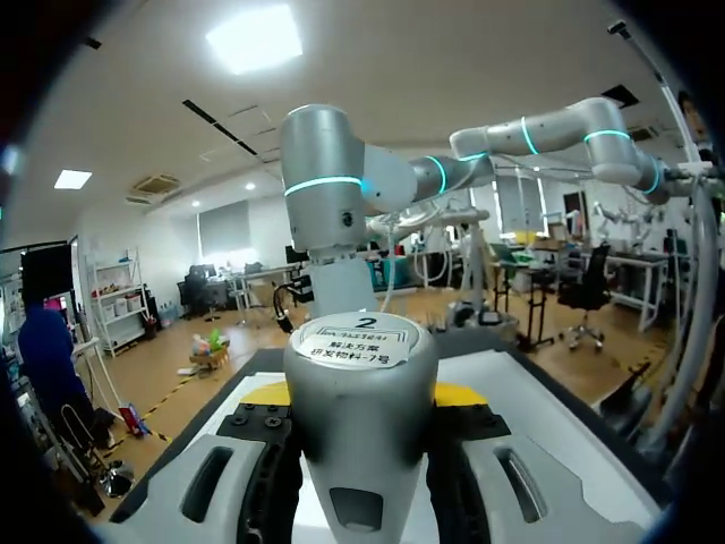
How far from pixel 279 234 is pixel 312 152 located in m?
5.078

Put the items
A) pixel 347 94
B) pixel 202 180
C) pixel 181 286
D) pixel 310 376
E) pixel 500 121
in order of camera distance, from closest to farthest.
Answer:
pixel 310 376
pixel 347 94
pixel 500 121
pixel 202 180
pixel 181 286

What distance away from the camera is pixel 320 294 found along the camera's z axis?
0.900 feet

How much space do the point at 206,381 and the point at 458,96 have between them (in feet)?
13.274

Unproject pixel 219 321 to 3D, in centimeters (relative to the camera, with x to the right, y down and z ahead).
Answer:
(-281.7, 76.8, 385.7)

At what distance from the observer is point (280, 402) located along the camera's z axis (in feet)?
0.266

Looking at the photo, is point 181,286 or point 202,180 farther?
point 181,286

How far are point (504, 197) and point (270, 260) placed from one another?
16.992ft

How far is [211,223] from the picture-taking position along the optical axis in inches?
177.59

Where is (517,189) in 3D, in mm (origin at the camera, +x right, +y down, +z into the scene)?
(3069, -1878, 4015)

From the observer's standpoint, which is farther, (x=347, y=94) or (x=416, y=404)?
(x=347, y=94)

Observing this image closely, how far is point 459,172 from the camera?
0.482 metres

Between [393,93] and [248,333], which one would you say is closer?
[393,93]

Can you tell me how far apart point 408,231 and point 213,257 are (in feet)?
15.971

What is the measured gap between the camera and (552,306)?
2.569 metres

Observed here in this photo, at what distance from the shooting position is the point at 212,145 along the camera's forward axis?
224.3 cm

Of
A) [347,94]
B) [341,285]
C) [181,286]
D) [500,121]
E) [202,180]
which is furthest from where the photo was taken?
[181,286]

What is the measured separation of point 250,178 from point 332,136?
434.1 cm

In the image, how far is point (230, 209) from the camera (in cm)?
459.1

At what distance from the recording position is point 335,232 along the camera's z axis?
0.850ft

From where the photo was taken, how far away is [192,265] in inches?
175.47

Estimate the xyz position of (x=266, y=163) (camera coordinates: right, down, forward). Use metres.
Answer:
(-1.688, -1.939, 3.387)

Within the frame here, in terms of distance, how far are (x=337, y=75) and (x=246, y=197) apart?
392.2 centimetres
